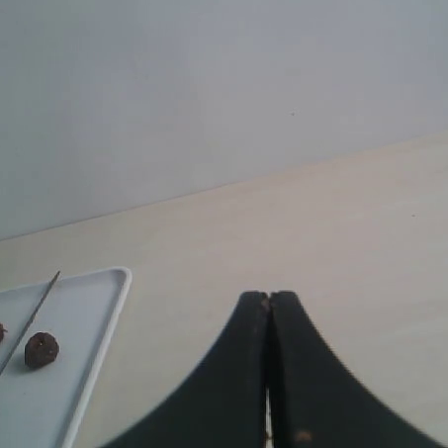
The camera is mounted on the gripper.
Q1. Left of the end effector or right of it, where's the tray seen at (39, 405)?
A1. Left.

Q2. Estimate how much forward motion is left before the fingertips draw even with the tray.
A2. 20.7 cm.

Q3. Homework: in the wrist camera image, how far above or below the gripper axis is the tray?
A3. 22.4 cm down.

